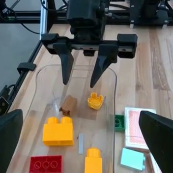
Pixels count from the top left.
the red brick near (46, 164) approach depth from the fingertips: 14 cm
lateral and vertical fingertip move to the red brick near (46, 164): 5 cm to the left; 19 cm down
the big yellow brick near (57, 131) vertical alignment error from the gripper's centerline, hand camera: 15 cm down
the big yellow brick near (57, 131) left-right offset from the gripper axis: 3 cm to the left
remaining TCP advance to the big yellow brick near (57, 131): 19 cm
